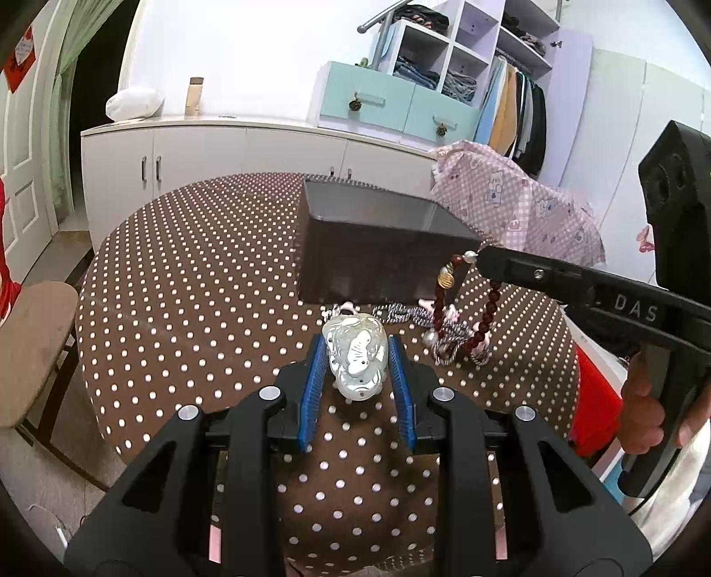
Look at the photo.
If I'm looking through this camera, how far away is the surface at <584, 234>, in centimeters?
86.8
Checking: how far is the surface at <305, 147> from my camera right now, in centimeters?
91.3
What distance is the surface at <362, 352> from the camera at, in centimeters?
11.8
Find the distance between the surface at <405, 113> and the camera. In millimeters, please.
1015
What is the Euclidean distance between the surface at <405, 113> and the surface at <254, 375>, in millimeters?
1179
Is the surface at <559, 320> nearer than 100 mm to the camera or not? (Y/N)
N
